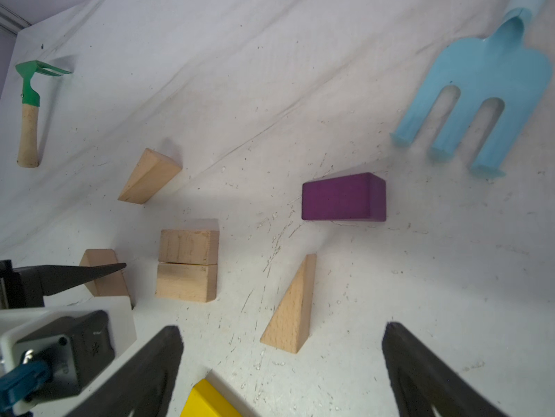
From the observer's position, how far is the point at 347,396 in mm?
165

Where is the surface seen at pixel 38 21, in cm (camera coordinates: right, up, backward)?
(-52.8, 38.4, -51.3)

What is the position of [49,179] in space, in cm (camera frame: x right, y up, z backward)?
(-35.0, 4.1, -36.1)

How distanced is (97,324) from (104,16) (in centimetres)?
45.4

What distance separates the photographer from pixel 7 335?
0.388 ft

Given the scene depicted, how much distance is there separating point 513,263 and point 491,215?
2.9 cm

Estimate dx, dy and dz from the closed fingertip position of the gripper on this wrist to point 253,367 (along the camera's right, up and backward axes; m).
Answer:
(-0.021, -0.072, -0.098)

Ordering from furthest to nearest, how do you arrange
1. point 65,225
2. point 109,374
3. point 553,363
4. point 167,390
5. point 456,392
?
point 65,225 > point 109,374 > point 553,363 > point 167,390 > point 456,392

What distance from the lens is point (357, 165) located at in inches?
7.30

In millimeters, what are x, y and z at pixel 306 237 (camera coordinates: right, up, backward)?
(24, -22, -193)

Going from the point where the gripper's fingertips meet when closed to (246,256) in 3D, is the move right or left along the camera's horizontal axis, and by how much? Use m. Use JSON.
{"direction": "left", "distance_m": 0.030}

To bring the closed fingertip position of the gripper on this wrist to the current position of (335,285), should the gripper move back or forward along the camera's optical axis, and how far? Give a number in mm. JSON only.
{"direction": "forward", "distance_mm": 83}

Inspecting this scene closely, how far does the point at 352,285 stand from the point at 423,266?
0.049m

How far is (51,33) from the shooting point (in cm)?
43.6

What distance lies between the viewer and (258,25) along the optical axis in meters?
0.246

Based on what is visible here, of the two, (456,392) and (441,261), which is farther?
(441,261)

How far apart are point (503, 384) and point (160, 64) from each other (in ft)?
1.386

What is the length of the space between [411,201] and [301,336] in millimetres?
118

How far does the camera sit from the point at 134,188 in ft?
0.799

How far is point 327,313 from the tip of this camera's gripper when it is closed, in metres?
0.093

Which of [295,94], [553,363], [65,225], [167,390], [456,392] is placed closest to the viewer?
[456,392]

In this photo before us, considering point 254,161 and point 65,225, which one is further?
point 65,225

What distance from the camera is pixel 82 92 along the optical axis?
1.188ft

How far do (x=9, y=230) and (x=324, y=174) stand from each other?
517 mm

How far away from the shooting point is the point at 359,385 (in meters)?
0.163

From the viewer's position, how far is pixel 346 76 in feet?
0.654

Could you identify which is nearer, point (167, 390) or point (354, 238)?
point (167, 390)
